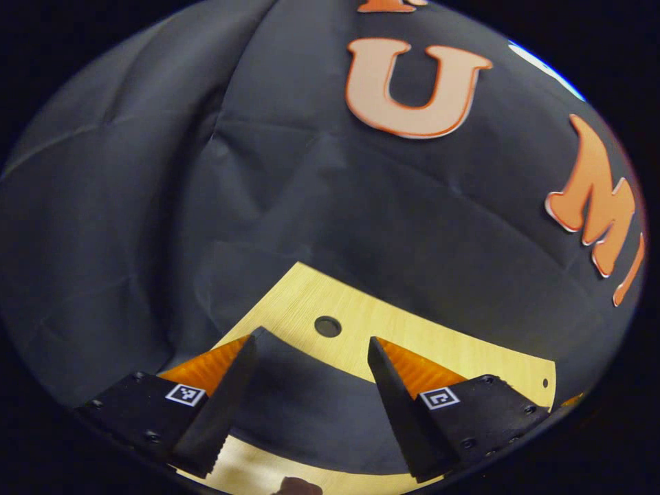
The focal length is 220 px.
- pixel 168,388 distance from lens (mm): 58
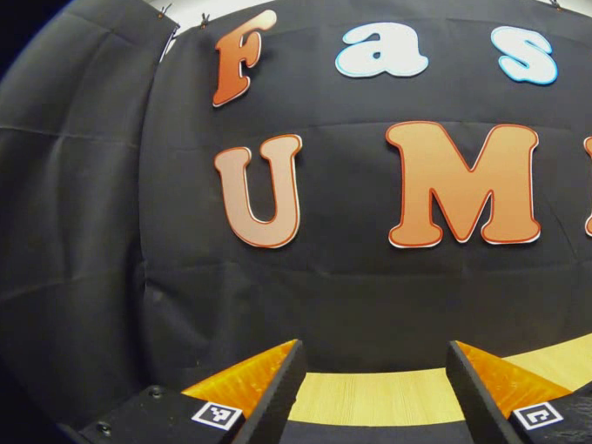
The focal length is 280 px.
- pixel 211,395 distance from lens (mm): 89
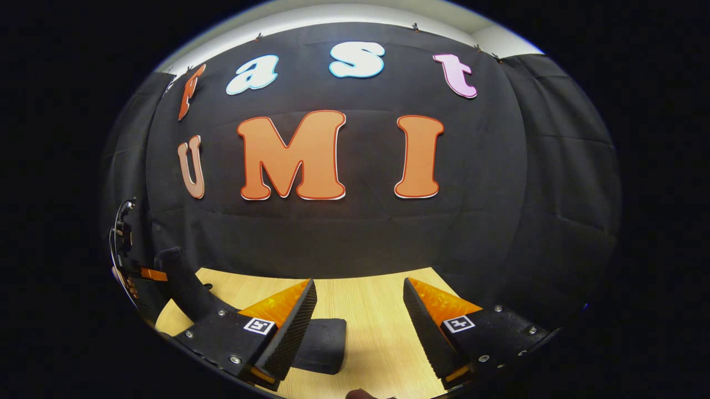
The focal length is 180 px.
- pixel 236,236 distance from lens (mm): 564
